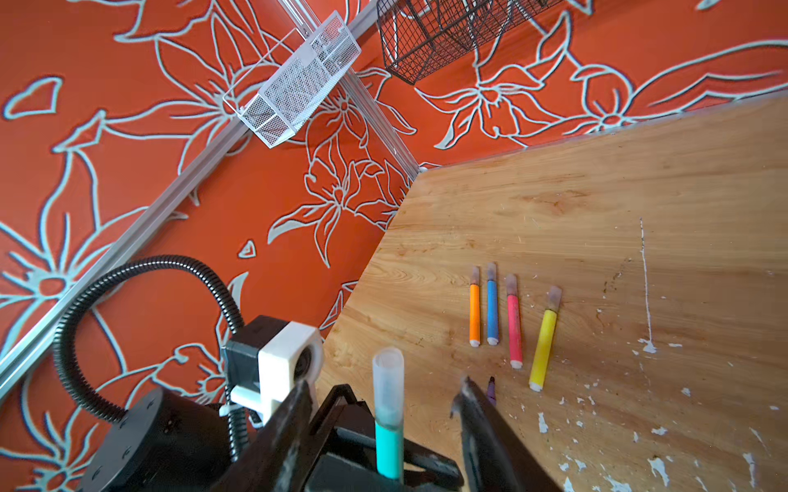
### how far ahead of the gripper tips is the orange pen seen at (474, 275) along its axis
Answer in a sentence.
Moving straight along its axis, the tool tip reaches the level of the orange pen seen at (474, 275) after 352 mm.

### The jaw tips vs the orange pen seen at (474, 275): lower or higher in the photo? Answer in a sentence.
The jaw tips are lower in the photo.

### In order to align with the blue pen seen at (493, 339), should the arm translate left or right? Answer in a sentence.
The blue pen seen at (493, 339) lies to the gripper's right.

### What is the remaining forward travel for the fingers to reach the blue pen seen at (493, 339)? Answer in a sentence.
The along-axis distance from the fingertips to the blue pen seen at (493, 339) works out to 234 mm.

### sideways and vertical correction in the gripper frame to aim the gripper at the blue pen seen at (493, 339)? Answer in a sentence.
To line the gripper up with the blue pen seen at (493, 339) in its own frame, it should move 162 mm right and 217 mm down.

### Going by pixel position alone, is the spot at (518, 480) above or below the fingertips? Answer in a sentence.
In the picture, the spot at (518, 480) is below the fingertips.

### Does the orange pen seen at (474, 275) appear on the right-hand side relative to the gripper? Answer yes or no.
yes

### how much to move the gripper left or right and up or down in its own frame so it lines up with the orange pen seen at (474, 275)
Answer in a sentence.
The in-plane displacement from the gripper axis to the orange pen seen at (474, 275) amounts to 166 mm right and 193 mm down.

